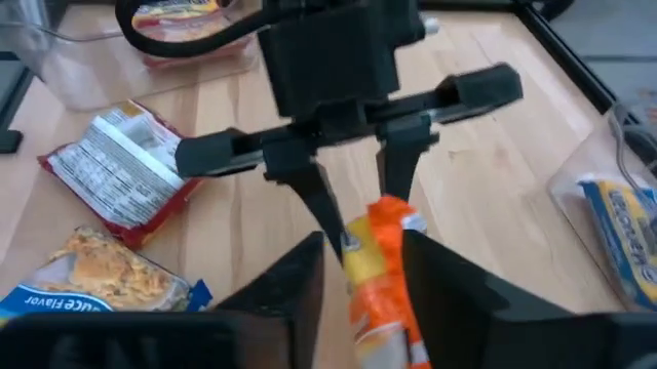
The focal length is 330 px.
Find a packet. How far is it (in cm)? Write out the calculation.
Location: (115, 167)
Endpoints: (88, 128), (175, 213)
Apparent size = sqrt((175 - 88)^2 + (213 - 128)^2) = 122 px
Actual size: about 11.1 cm
Distance from the camera = focal length * actual size / apparent size = 330 * 11.1 / 122 = 30.0 cm
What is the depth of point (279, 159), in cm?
17.1
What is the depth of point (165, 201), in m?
0.279
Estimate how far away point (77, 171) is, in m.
0.278
